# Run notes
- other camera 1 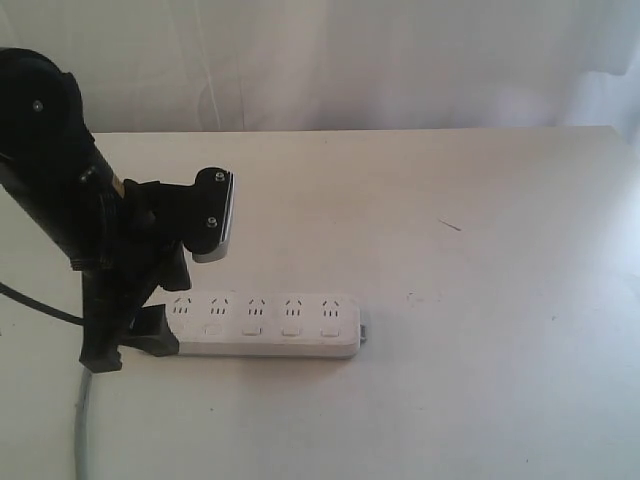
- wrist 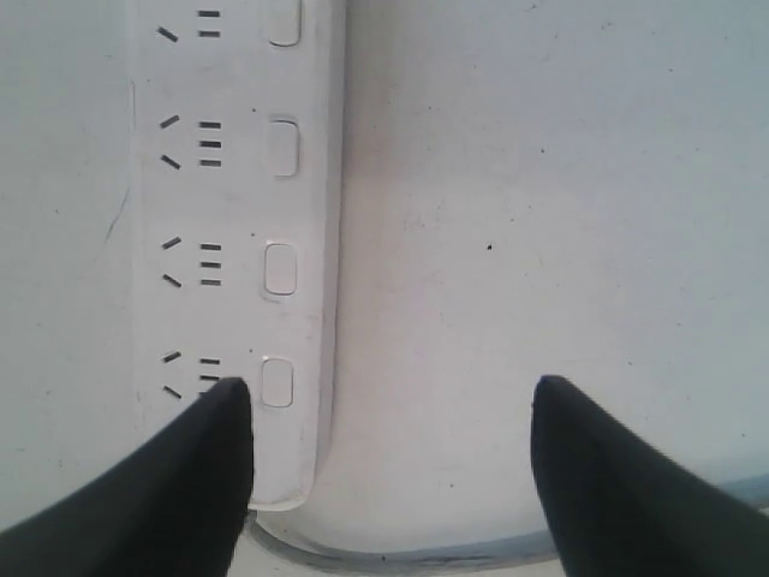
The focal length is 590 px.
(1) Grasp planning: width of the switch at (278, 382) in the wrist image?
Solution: The estimated width of the switch at (278, 382) in the wrist image is 11 millimeters.
